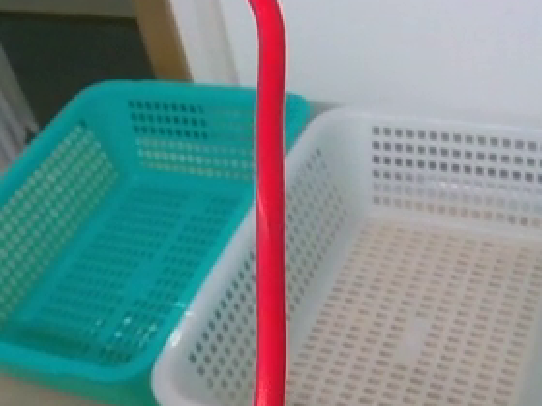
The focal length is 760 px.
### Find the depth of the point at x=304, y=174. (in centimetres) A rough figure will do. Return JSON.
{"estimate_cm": 67}

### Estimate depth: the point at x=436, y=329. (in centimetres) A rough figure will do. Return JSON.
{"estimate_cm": 61}

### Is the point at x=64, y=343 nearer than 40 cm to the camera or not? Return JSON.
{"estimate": false}

